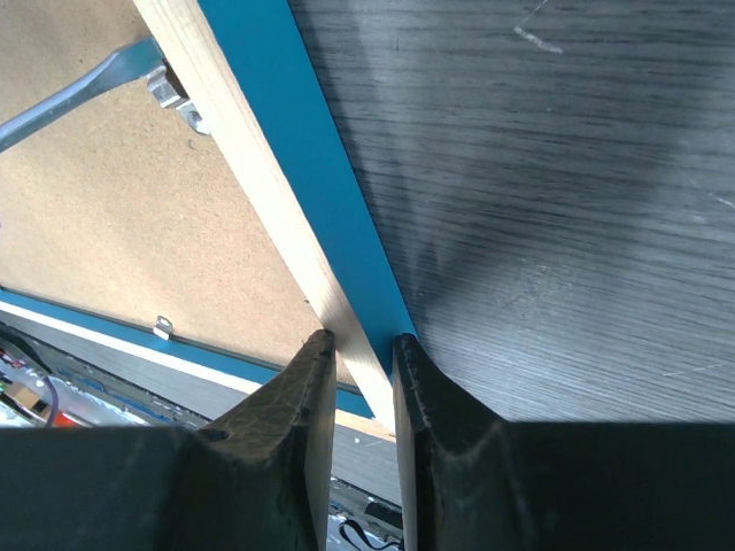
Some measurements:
1. Point (348, 229) or the table at (641, 172), farther from camera?
point (348, 229)
2. If I'm looking through this camera, how far away is point (598, 214), in inches? Round it.
4 inches
3. camera to point (698, 408) distance pls
(Unit: inches) Round it.
5 inches
4. In this picture, how far from the camera is point (315, 204), in inches? Round it.
4 inches
5. What's the depth to point (339, 334), in inches? Round it.
5 inches
6. From the camera, how far is point (530, 183), in inches? Round it.
4 inches
